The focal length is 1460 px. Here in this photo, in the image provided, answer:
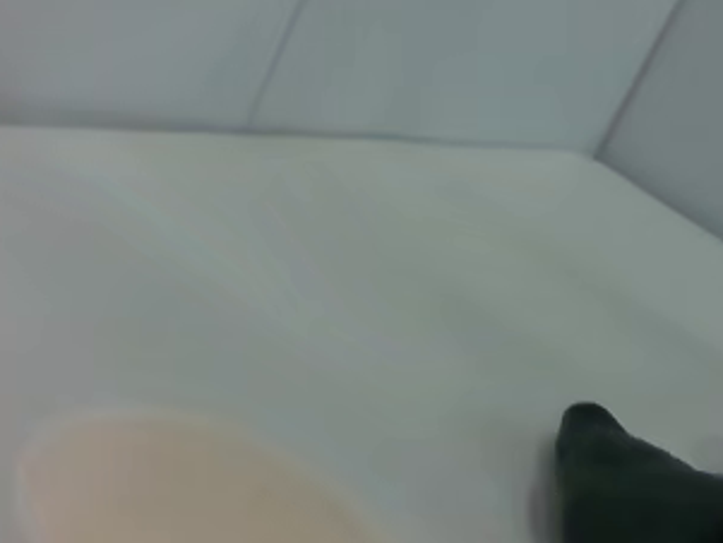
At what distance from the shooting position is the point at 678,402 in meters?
0.659

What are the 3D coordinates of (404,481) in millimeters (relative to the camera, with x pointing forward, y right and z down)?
(476, 14, 69)

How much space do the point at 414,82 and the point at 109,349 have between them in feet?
1.259

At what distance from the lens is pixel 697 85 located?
101.1cm

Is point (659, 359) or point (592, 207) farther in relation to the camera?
point (592, 207)

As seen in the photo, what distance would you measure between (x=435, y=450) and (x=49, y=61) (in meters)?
0.238

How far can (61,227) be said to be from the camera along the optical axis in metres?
0.535

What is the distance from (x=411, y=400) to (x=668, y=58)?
21.99 inches

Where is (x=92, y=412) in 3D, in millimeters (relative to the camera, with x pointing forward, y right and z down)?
(430, -79, 41)

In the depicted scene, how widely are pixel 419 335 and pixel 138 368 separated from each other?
161mm

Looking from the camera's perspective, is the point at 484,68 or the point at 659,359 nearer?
the point at 659,359

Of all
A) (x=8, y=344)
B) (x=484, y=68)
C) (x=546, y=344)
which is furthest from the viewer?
(x=484, y=68)

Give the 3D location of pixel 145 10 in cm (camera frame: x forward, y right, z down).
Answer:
(62.9, -9.2, -11.1)

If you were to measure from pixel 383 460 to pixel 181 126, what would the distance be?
263mm

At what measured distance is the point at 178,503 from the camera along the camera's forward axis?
0.932 ft

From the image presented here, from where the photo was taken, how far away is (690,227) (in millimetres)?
981

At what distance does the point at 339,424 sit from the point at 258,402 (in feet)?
0.099

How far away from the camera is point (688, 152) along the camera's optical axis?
1019mm

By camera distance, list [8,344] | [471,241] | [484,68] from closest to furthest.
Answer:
[8,344] → [471,241] → [484,68]

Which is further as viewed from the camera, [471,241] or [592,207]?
[592,207]

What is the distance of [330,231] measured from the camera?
2.150 ft

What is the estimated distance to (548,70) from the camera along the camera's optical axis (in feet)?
3.011

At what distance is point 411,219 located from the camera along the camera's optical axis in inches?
28.36
